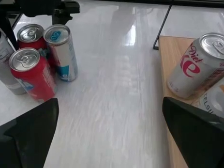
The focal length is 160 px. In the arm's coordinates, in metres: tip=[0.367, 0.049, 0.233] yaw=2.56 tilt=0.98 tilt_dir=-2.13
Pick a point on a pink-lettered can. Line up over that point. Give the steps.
Pink-lettered can: pixel (197, 66)
Spot straight below the gripper: (103, 161)
Gap right in the picture: about 0.144 m
Gap up in the picture: about 0.108 m
Picture right, in the arm's axes = (cos(yaw), sin(yaw)) = (cos(2.56), sin(2.56)) = (-0.836, 0.549)
Picture up, in the arm's axes = (-sin(yaw), cos(yaw)) = (-0.549, -0.836)
Move = gap right * picture right + gap up * picture up = 0.144 * (-0.836, 0.549) + 0.108 * (-0.549, -0.836) = (-0.180, -0.011) m
Target = tip + move = (0.367, 0.049) + (-0.180, -0.011) = (0.187, 0.038) m
Length of the move = sqrt((-0.180)^2 + (-0.011)^2) = 0.180 m
Already lined up (within 0.02 m)? 0.180 >= 0.02, so no
